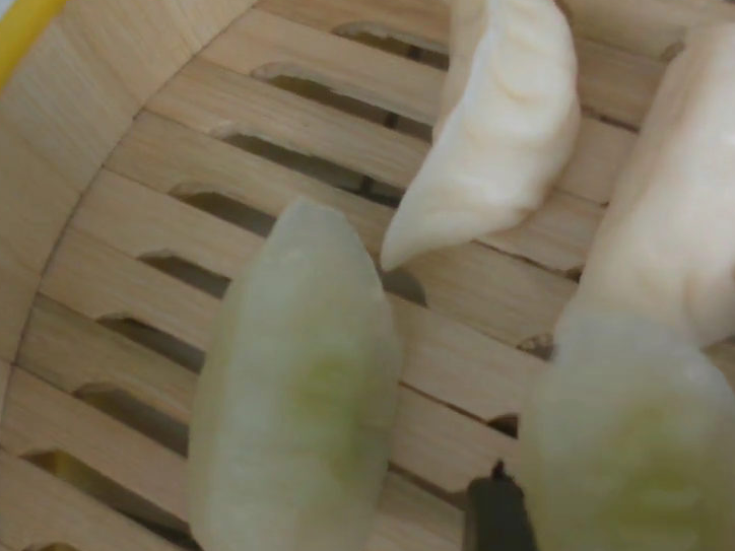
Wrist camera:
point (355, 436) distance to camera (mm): 148
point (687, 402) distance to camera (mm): 122
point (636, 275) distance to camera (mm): 136
